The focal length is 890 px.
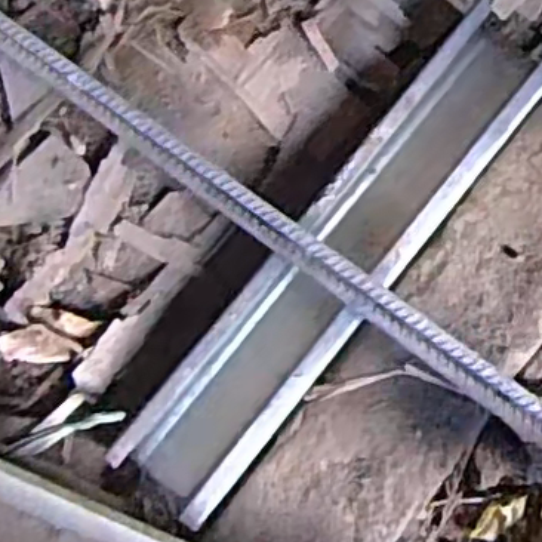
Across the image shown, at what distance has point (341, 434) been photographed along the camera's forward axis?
590mm

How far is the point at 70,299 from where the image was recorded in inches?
24.25

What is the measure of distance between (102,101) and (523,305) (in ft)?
1.04

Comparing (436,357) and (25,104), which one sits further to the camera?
(25,104)

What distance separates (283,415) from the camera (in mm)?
577

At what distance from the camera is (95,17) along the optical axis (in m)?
0.63

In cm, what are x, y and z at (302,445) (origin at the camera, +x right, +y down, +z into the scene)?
(2.1, 11.3, 59.1)

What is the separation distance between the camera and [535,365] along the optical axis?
2.035ft

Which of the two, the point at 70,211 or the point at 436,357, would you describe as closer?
the point at 436,357

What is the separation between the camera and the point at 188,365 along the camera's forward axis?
1.923 feet

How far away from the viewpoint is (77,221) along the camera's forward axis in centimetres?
62.5

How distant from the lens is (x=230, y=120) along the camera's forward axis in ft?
2.04

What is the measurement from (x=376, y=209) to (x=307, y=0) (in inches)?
6.24

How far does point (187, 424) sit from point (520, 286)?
246 millimetres

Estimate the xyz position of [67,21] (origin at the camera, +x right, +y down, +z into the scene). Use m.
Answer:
(-0.145, -0.178, 0.638)

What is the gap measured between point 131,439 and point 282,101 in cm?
24.7

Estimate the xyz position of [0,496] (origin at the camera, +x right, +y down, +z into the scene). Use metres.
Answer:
(-0.163, 0.136, 0.569)

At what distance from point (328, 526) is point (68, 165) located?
0.30 metres

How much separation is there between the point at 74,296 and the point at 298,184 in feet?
0.56

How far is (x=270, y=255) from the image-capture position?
58.8cm
